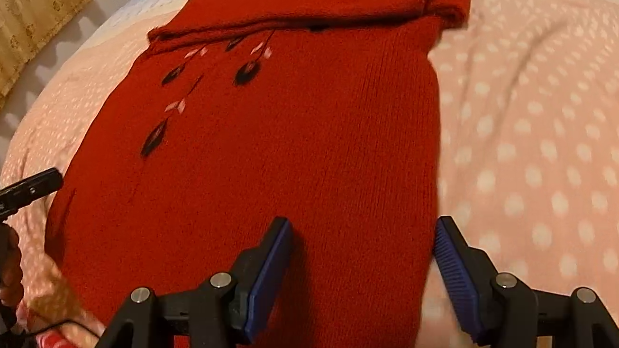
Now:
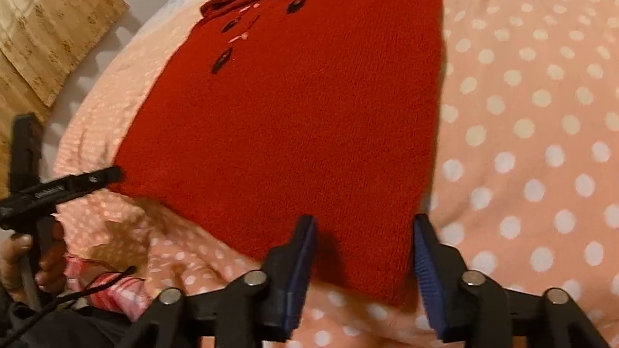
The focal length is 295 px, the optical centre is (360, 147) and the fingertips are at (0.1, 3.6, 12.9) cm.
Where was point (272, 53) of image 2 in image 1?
[214, 144]
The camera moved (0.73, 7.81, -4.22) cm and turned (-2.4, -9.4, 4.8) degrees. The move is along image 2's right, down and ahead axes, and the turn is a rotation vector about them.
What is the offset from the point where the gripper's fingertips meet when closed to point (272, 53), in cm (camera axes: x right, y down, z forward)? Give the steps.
In image 1: (214, 144)
Lens distortion: too large to triangulate
Depth ~ 21.6 cm
Right of the camera ~ -7.0 cm
Down from the camera ~ -7.4 cm
Offset = (right, down, depth) - fingertips = (-7.0, -7.4, 21.6) - (0.1, 3.6, 12.9) = (-7.1, -11.0, 8.7) cm
Between the fingers? no
